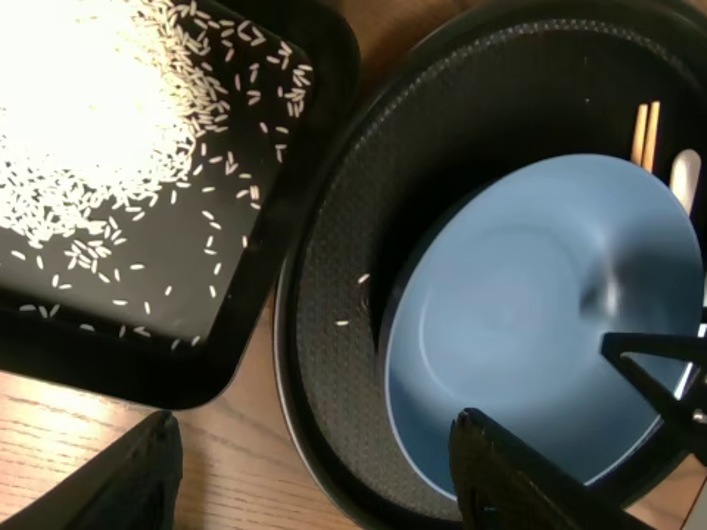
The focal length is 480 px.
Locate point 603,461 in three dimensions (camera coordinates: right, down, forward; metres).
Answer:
(0.161, 0.127, 0.320)

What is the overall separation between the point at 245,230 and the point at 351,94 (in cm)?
8.6

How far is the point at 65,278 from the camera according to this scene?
0.215 metres

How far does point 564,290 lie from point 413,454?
143 millimetres

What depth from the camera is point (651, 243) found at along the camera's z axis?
0.296 meters

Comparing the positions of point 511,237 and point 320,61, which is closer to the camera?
point 320,61

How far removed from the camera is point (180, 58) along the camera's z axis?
0.686ft

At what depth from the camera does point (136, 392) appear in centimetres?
20.5

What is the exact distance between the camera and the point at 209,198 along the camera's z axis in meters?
0.229

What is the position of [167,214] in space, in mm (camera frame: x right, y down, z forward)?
(-90, -24, 224)

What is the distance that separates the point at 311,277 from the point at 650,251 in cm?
20.6

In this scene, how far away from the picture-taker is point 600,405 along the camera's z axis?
328mm

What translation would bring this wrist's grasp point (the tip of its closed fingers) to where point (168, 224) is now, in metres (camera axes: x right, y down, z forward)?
(-0.081, -0.053, 0.130)

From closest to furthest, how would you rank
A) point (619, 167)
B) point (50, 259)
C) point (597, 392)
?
point (50, 259), point (619, 167), point (597, 392)

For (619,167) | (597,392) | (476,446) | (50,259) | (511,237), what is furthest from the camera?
(597,392)

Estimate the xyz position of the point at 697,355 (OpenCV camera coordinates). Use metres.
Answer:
(0.168, 0.044, 0.246)

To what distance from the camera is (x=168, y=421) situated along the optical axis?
0.087 meters

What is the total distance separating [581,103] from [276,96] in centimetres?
17.9

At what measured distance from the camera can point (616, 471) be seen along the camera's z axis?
37.3 cm

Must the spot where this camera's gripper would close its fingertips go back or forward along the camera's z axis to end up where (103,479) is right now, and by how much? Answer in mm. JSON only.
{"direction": "back", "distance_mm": 32}

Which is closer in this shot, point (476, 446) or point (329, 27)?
point (476, 446)

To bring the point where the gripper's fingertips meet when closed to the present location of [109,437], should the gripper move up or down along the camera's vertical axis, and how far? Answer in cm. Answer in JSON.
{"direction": "down", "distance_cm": 5.9}

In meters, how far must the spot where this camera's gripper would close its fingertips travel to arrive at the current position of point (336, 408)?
0.193

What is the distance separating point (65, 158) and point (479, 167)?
0.691ft

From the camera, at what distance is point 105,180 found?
211 millimetres

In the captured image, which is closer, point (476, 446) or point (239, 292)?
point (476, 446)

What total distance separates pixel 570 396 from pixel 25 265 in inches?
13.06
